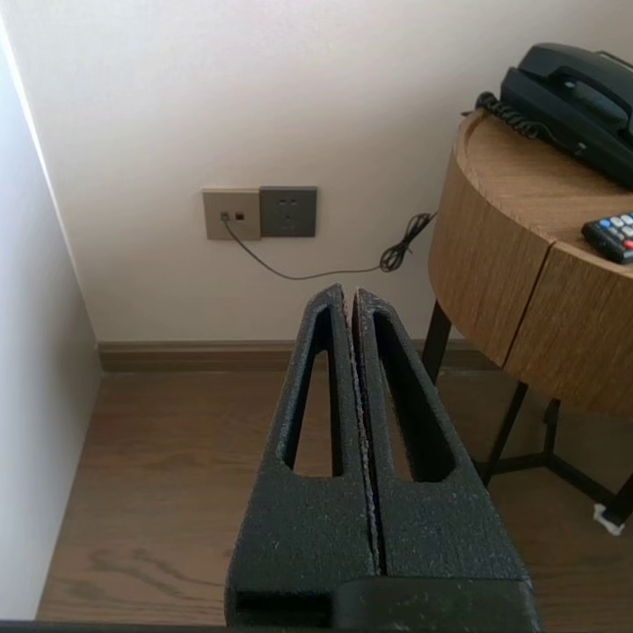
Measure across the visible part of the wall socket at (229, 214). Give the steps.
True size ≈ 8.3 cm
Edges: (204, 214), (259, 214)
Size in the image = 259 - 204 = 55 px
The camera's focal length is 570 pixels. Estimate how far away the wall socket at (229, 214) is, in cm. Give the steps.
Depth = focal length · true size / size in the image = 570 · 8.3 / 55 = 86.0 cm
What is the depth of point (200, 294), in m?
0.971
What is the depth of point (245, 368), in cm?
107.1
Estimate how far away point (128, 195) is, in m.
0.811
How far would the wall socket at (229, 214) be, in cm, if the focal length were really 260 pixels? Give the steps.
Depth = focal length · true size / size in the image = 260 · 8.3 / 55 = 39.2 cm
